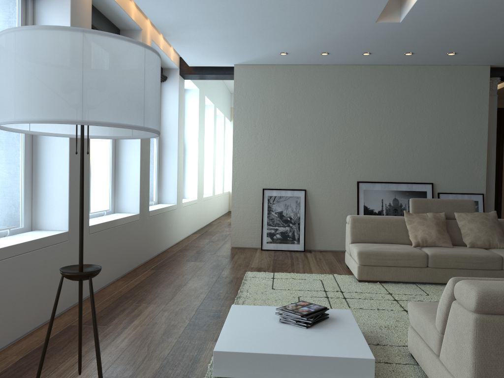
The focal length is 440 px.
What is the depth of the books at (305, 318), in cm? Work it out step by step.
Opposite edges: (275, 313), (328, 315)
True span ≈ 36.8 cm
Apparent span = sqrt((328 - 275)^2 + (315 - 313)^2) = 53 px
Depth = focal length * true span / apparent span = 440 * 36.8 / 53 = 305.5 cm
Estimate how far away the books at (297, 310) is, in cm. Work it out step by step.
Opposite edges: (277, 308), (316, 309)
True span ≈ 27.5 cm
Apparent span = sqrt((316 - 277)^2 + (309 - 308)^2) = 39 px
Depth = focal length * true span / apparent span = 440 * 27.5 / 39 = 310.3 cm
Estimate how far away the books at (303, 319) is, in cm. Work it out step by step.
Opposite edges: (279, 317), (328, 315)
True span ≈ 34.1 cm
Apparent span = sqrt((328 - 279)^2 + (317 - 315)^2) = 49 px
Depth = focal length * true span / apparent span = 440 * 34.1 / 49 = 306.2 cm
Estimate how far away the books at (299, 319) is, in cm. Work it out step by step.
Opposite edges: (276, 315), (329, 315)
True span ≈ 36.9 cm
Apparent span = 329 - 276 = 53 px
Depth = focal length * true span / apparent span = 440 * 36.9 / 53 = 306.3 cm
